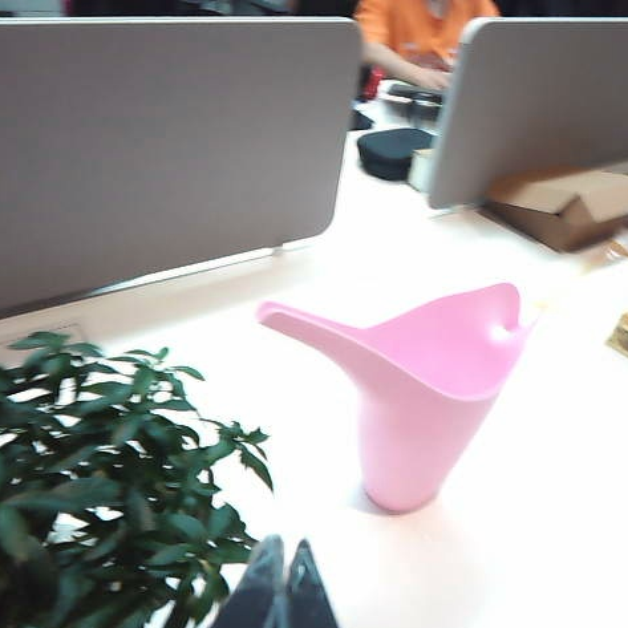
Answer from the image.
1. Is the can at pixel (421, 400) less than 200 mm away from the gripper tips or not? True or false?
false
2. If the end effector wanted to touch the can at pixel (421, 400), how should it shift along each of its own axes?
right: 64 mm, down: 202 mm and forward: 315 mm
